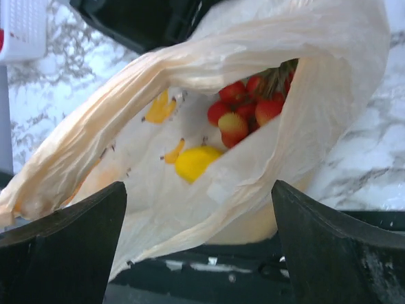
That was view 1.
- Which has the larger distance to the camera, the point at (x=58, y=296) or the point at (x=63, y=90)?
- The point at (x=63, y=90)
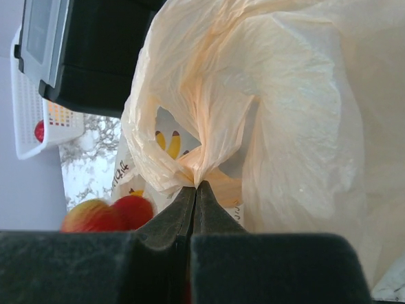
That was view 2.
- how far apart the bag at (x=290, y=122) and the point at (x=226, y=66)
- 5.4 centimetres
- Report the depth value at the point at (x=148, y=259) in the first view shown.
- 50.7 centimetres
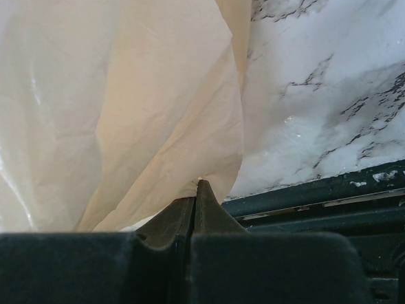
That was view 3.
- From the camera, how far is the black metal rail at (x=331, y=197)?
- 19.3 centimetres
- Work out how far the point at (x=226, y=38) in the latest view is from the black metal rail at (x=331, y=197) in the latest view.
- 13.6 centimetres
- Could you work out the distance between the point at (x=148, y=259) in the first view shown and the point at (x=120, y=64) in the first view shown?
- 38.2 centimetres
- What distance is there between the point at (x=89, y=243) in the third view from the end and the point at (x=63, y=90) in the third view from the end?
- 62.7 centimetres
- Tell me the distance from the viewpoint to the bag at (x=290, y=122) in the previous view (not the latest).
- 17.0 centimetres
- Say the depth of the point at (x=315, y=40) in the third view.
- 13.0 centimetres
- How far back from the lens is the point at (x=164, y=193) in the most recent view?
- 12.6 centimetres
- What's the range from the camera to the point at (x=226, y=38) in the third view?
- 13.3 centimetres
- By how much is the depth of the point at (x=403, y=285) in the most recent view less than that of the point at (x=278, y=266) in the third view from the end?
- 24.2 centimetres
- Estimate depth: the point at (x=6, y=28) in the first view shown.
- 56.1 centimetres
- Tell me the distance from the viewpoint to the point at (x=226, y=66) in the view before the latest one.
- 16.3 centimetres
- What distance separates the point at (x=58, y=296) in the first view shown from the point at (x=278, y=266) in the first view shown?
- 35.2 centimetres
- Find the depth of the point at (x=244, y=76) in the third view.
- 16.1 centimetres
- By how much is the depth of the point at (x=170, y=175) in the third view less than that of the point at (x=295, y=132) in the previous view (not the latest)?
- 4.2 centimetres
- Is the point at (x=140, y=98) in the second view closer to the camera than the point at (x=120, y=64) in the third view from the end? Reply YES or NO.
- YES
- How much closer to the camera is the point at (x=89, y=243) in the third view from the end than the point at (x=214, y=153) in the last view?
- 3.9 centimetres
